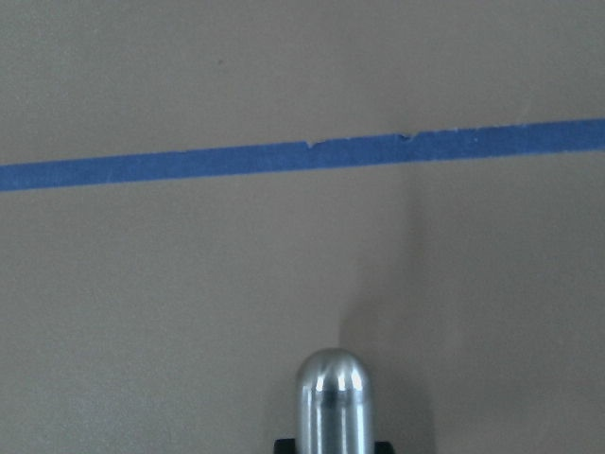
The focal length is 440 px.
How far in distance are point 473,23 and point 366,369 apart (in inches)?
4.69

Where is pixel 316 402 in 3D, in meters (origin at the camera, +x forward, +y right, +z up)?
(0.140, 0.004, -0.055)

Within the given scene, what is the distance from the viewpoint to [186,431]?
0.566 feet

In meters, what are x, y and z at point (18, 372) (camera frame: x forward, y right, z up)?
(0.180, -0.117, -0.059)

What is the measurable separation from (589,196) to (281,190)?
102 millimetres

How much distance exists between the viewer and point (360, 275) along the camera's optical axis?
15.6cm

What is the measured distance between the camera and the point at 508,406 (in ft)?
0.505

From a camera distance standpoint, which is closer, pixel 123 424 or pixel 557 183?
pixel 557 183

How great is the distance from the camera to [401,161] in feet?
0.490

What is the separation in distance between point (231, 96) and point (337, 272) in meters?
0.073

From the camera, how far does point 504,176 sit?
14.5 centimetres

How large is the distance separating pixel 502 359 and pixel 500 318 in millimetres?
15

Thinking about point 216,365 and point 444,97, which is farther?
point 216,365

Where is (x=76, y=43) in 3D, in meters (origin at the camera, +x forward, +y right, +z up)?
(0.160, -0.083, 0.068)

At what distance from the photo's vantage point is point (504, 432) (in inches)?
6.10

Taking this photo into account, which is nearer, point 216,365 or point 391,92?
point 391,92

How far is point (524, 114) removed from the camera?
5.60 inches

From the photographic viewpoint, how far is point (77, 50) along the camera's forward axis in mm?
161

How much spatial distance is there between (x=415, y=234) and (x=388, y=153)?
0.096 ft

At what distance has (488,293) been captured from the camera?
0.493 feet

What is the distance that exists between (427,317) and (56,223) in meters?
0.144
